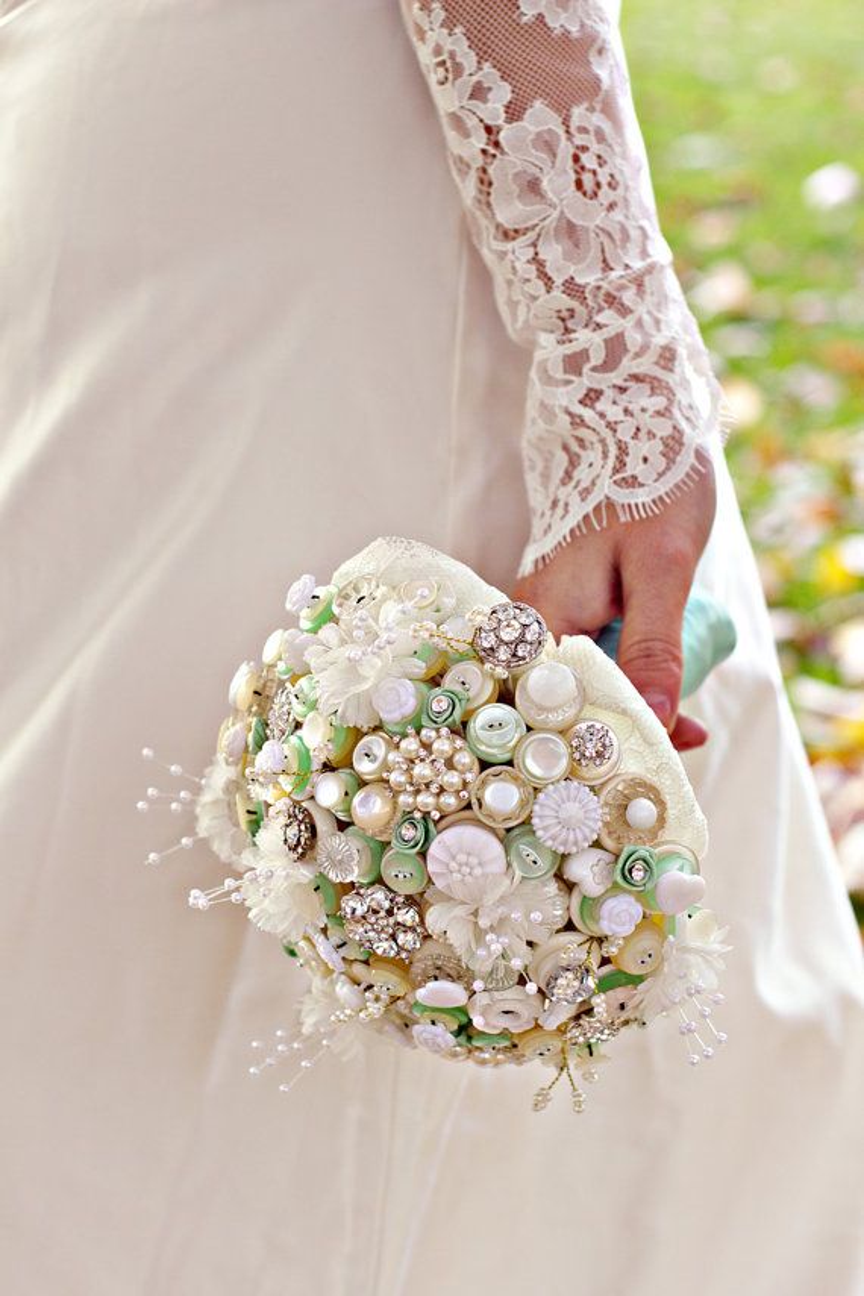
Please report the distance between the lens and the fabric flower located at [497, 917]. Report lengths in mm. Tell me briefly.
859 millimetres from the camera.
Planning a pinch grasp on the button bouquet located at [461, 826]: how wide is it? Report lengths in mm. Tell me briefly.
216 millimetres or so.
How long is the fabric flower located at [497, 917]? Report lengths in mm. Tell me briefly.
I'd say 49 millimetres.
